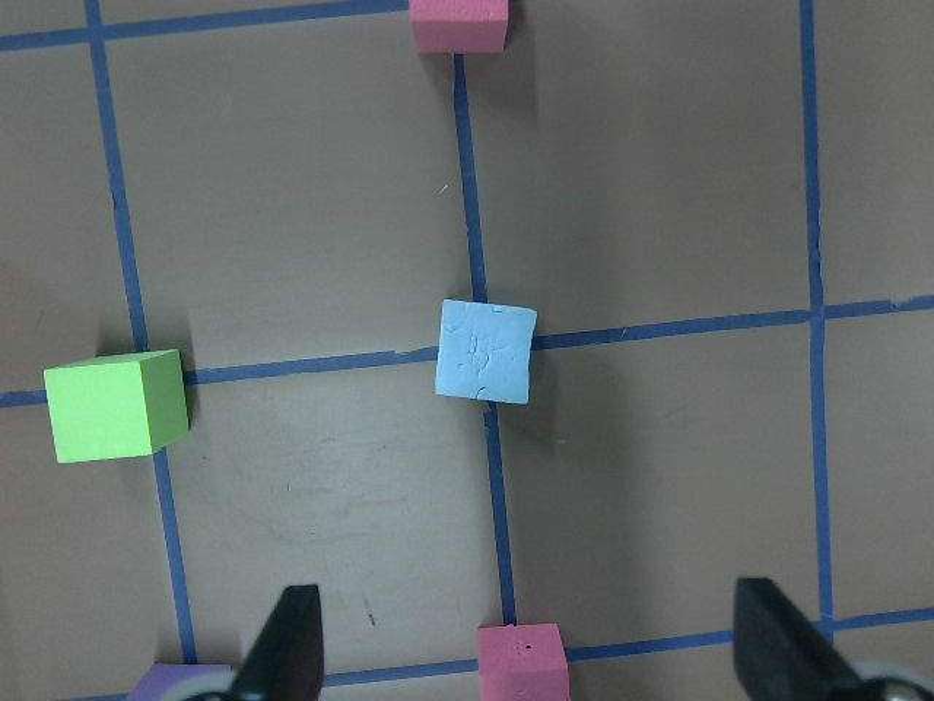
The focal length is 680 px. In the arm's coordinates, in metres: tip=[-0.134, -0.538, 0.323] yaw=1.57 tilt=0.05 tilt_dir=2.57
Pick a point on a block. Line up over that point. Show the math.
Block: at (114, 405)
Going straight down, the gripper lands at: (478, 402)
Offset right in the picture ~ -0.228 m
Offset up in the picture ~ 0.012 m
Picture right, in the arm's axes = (cos(yaw), sin(yaw)) = (cos(1.57), sin(1.57)) = (0.001, 1.000)
Picture up, in the arm's axes = (-sin(yaw), cos(yaw)) = (-1.000, 0.001)
Move = offset right * picture right + offset up * picture up = -0.228 * (0.001, 1.000) + 0.012 * (-1.000, 0.001) = (-0.012, -0.228) m
Goal = tip + move = (-0.134, -0.538) + (-0.012, -0.228) = (-0.146, -0.766) m
Length of the move = sqrt((-0.012)**2 + (-0.228)**2) = 0.228 m
Lined up before the move (within 0.02 m)? 0.228 >= 0.02, so no
